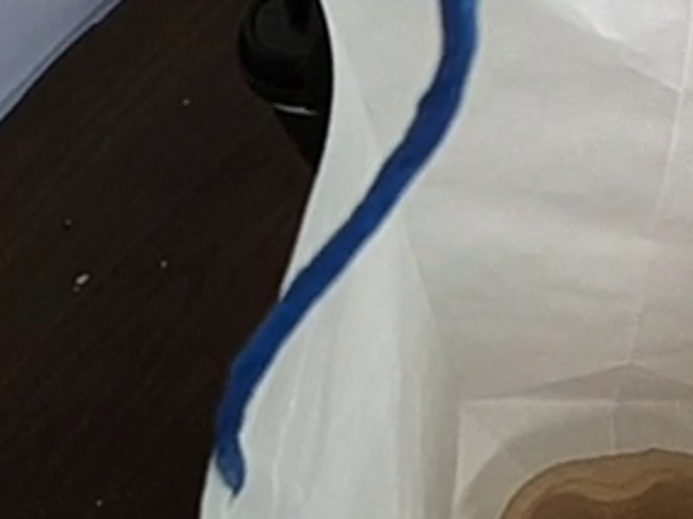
Next, the distance between the spot at column 182, row 130 and the spot at column 290, row 177.
(a) 4 in
(b) 6 in
(c) 1 in
(d) 2 in
a
I want to know how far the spot at column 689, row 346 is from the spot at column 508, row 493.
(a) 9 in
(b) 4 in
b
what is distance of the spot at column 593, row 432 to the camera
(a) 2 in
(b) 7 in
(c) 14 in
(d) 4 in
c
How far from the camera would you say the spot at column 182, row 130 is?
(a) 21 in
(b) 6 in
(c) 11 in
a
Can you estimate how far the spot at column 593, row 432 is from the spot at column 167, row 368?
(a) 5 in
(b) 16 in
(c) 3 in
(d) 9 in
d
